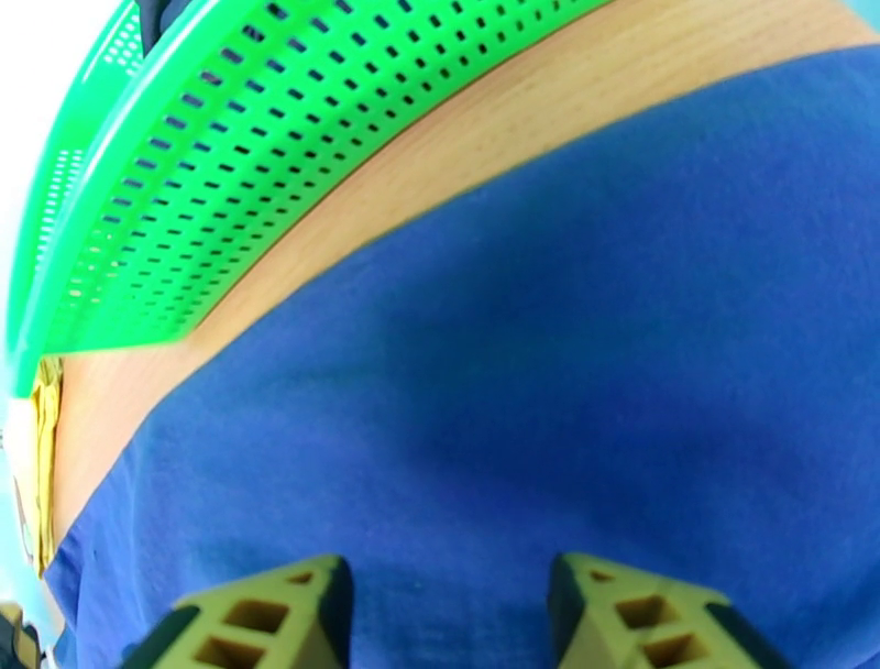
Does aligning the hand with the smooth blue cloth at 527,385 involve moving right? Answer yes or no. Yes.
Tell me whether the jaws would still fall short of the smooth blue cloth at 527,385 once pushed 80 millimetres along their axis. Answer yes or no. No.
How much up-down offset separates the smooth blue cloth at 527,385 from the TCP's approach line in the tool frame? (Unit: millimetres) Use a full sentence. In the gripper's frame, the smooth blue cloth at 527,385 sits relative to its pointing line, up or down, at 21 millimetres up.
